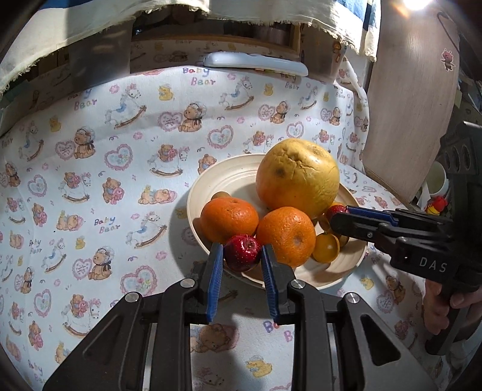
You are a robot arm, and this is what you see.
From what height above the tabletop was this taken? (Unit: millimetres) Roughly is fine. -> 148 millimeters
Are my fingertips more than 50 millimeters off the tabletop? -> no
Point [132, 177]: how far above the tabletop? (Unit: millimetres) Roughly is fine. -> 23 millimeters
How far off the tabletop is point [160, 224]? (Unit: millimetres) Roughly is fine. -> 0 millimeters
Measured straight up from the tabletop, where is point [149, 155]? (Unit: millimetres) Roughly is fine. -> 46 millimeters
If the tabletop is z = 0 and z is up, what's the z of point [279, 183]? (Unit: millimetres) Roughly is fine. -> 54 millimeters
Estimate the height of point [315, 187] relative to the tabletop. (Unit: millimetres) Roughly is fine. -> 60 millimeters
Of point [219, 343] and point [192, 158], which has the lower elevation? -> point [219, 343]
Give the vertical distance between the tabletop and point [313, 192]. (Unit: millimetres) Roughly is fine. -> 55 millimeters
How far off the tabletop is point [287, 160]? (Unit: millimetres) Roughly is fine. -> 71 millimeters
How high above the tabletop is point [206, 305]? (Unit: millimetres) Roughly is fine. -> 66 millimeters
